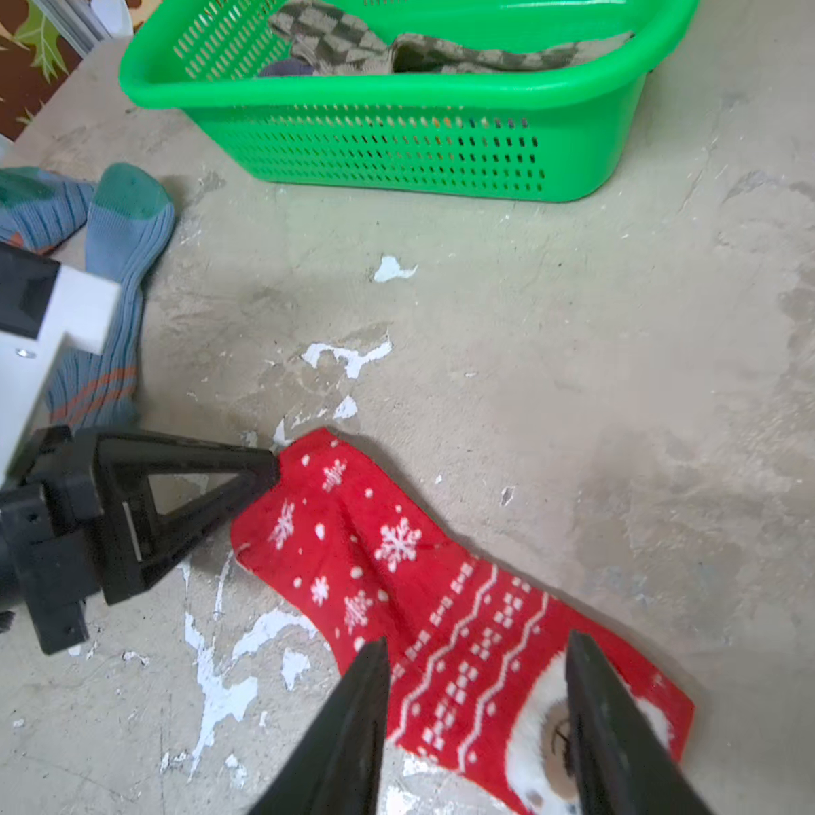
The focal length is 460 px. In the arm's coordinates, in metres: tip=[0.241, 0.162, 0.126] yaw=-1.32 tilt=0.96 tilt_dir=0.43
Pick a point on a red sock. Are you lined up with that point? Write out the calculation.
Red sock: pixel (423, 586)
Spot straight below the gripper: (538, 664)
Error right in the image: about -0.051 m
Error up in the image: about 0.028 m
Image right, in the arm's axes = (cos(yaw), sin(yaw)) = (cos(-1.32), sin(-1.32)) = (0.248, -0.969)
Image up, in the arm's axes = (-sin(yaw), cos(yaw)) = (0.969, 0.248)
Move = error right * image right + error up * image up = -0.051 * (0.248, -0.969) + 0.028 * (0.969, 0.248) = (0.014, 0.056) m
Goal = tip + move = (0.241, 0.162) + (0.014, 0.056) = (0.255, 0.218) m
Distance to move = sqrt(0.014^2 + 0.056^2) = 0.058 m
Lined up (within 0.02 m)? 0.058 >= 0.02, so no
